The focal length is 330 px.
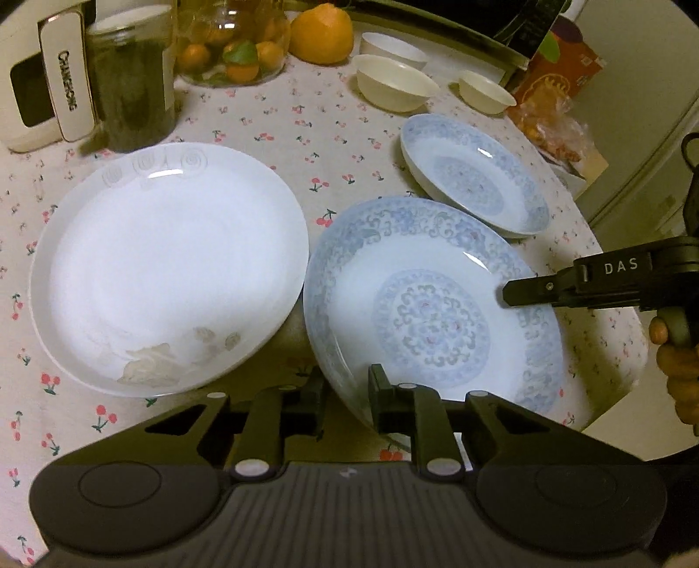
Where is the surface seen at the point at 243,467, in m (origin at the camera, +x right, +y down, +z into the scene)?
(-0.021, 0.035, 0.058)

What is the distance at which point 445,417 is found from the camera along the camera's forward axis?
8.0 centimetres

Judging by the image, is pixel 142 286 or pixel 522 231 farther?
pixel 522 231

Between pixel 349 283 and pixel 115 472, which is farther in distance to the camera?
pixel 349 283

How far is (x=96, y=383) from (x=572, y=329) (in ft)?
1.156

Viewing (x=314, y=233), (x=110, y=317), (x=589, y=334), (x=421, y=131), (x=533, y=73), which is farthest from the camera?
(x=533, y=73)

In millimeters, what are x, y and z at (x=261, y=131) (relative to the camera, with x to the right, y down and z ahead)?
(-78, -150, 260)

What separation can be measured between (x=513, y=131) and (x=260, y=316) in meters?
0.524

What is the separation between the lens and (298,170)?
245 millimetres

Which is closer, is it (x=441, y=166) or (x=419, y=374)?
(x=419, y=374)

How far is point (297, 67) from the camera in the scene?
1.136 feet

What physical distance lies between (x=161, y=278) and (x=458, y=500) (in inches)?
7.22

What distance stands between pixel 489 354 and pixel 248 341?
0.151m

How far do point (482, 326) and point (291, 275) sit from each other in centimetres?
13.2

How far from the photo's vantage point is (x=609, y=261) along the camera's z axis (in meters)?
0.130

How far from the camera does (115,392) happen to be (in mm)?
111

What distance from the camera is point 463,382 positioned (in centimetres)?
18.4

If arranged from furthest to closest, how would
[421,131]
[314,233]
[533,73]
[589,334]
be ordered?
[533,73] > [421,131] > [589,334] > [314,233]

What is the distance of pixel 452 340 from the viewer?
0.198 m

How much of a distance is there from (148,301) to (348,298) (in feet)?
0.385

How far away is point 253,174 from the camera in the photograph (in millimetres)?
198

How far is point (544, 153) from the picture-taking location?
0.658 meters

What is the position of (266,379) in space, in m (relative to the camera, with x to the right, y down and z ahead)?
(-0.042, 0.043, 0.162)
